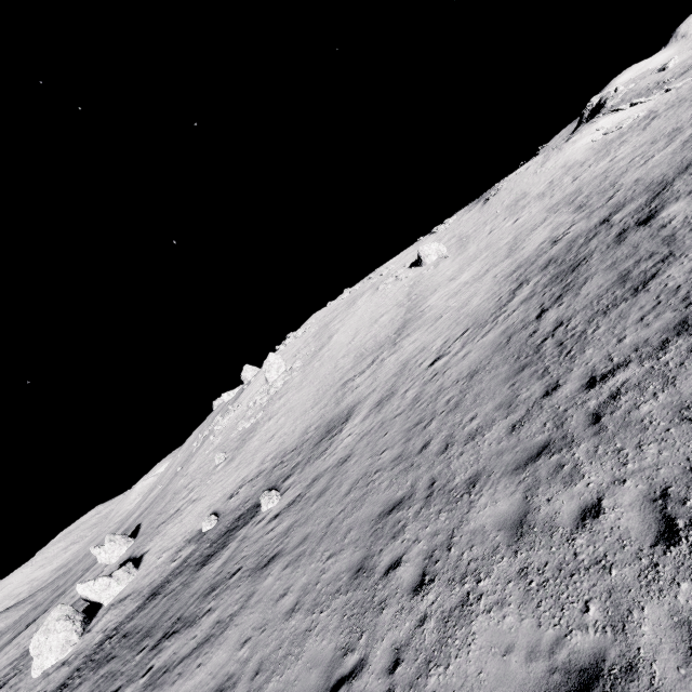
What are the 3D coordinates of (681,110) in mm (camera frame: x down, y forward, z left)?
(-17682, 26016, -25243)

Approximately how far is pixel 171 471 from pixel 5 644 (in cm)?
2777

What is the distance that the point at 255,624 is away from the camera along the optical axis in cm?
941

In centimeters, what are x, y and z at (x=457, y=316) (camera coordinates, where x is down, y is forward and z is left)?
(-187, 2172, -702)

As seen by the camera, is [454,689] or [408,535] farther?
[408,535]

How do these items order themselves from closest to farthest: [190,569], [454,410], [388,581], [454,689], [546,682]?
[546,682] → [454,689] → [388,581] → [454,410] → [190,569]

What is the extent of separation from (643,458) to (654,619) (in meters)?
2.49

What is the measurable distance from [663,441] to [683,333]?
3.20m

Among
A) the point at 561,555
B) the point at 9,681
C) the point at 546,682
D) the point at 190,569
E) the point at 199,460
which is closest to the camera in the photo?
the point at 546,682

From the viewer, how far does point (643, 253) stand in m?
11.7

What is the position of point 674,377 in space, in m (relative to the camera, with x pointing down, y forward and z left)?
(0.60, 6.53, -6.19)

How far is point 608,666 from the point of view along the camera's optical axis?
3842 mm

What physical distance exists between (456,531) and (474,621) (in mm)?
1880

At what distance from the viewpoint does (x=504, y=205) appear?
40.9m

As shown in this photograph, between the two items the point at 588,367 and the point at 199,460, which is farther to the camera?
the point at 199,460

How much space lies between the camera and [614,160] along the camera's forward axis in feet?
88.2

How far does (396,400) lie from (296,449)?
874 centimetres

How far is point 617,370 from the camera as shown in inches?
307

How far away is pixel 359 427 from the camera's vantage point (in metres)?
17.5

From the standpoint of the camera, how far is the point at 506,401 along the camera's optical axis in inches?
392

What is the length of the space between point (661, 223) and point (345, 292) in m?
42.8

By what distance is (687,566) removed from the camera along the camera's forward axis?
13.4ft

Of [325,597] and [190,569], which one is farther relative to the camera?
[190,569]
